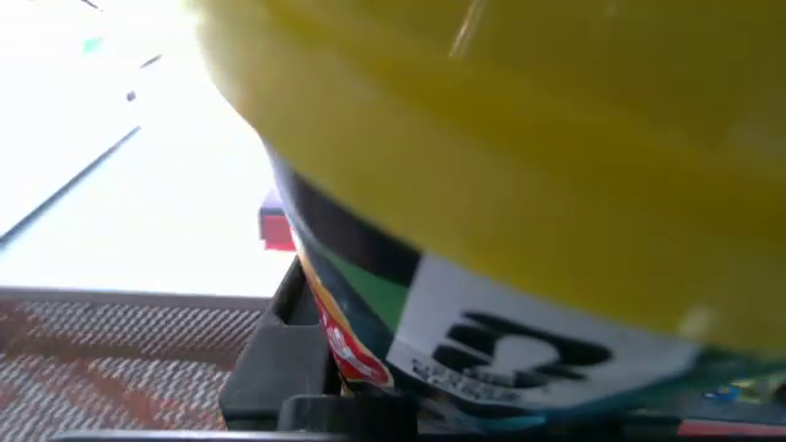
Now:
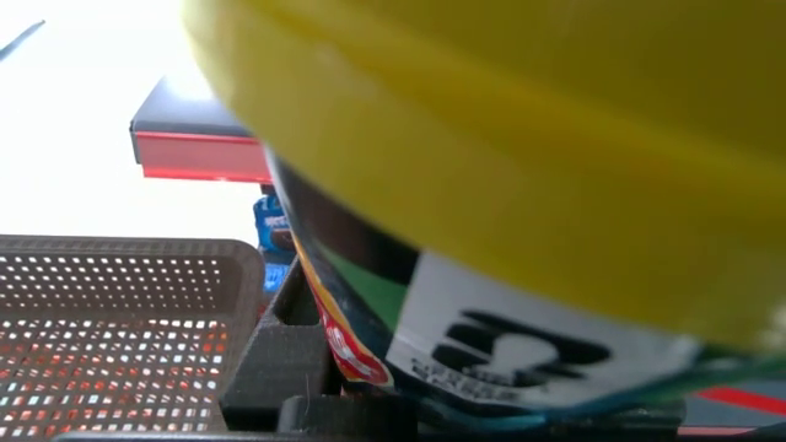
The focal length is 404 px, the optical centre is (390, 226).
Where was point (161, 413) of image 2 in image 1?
hidden
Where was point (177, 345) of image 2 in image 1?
hidden
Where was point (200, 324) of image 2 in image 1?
hidden
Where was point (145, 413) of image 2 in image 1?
hidden
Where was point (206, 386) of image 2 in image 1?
hidden
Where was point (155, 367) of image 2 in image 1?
hidden
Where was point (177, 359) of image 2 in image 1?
hidden
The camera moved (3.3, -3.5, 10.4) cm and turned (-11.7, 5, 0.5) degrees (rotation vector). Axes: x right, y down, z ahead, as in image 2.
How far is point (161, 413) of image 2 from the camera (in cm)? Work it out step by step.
Same point in image 1: hidden, so can't triangulate
Depth ≈ 30.8 cm
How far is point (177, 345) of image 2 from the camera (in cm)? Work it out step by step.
Same point in image 1: hidden, so can't triangulate
Depth ≈ 33.2 cm
